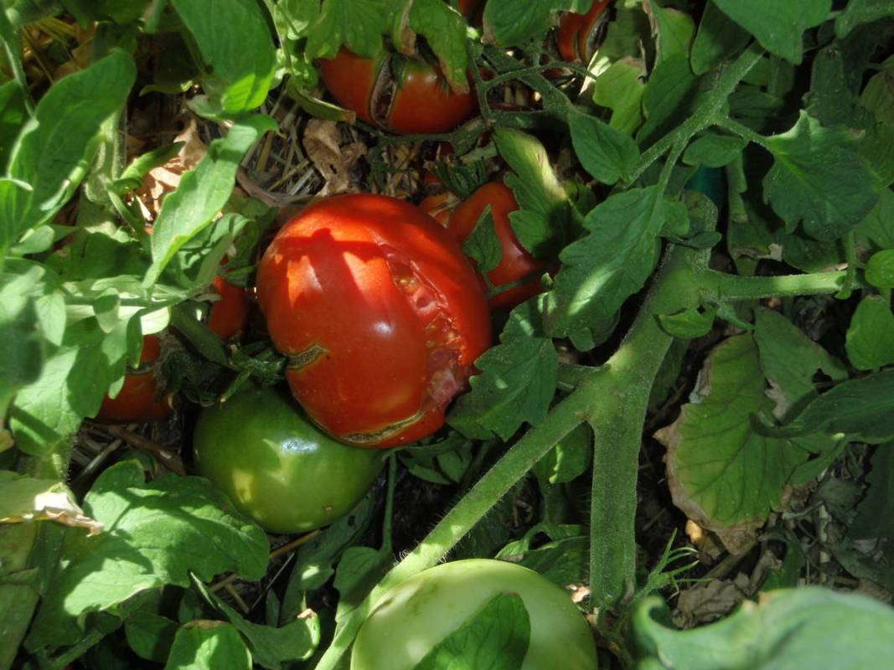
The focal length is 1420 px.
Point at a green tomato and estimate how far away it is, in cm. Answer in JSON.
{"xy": [281, 462], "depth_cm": 54.8}
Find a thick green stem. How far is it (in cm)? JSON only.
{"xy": [627, 432], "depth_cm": 52.7}
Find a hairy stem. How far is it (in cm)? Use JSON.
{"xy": [771, 286], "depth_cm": 50.7}
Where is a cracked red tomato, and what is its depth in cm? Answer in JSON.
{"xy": [372, 317], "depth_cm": 48.0}
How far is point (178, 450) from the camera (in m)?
0.60
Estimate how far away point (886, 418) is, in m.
0.50
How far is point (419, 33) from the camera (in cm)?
49.7
